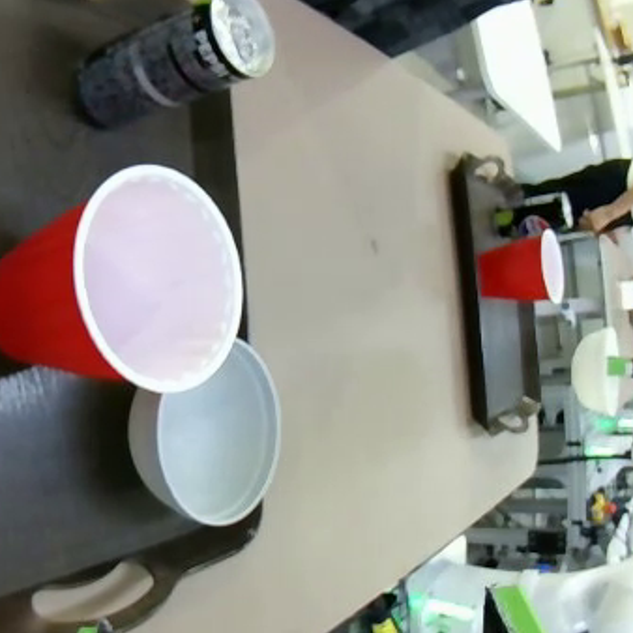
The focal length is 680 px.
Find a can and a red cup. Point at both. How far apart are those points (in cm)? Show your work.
Can: pixel (175, 57), depth ≈ 36.2 cm
Red cup: pixel (113, 300), depth ≈ 34.9 cm
Difference in the image plane ≈ 14.6 cm
Depth difference = 36.2 − 34.9 = 1.3 cm
Total distance = √(difference in the image plane² + depth difference²) = √(14.6² + 1.3²) = 14.7 cm
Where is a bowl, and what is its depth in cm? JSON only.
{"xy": [206, 433], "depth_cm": 44.6}
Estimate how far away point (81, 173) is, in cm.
40.6
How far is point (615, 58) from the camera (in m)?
3.671
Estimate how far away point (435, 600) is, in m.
1.067
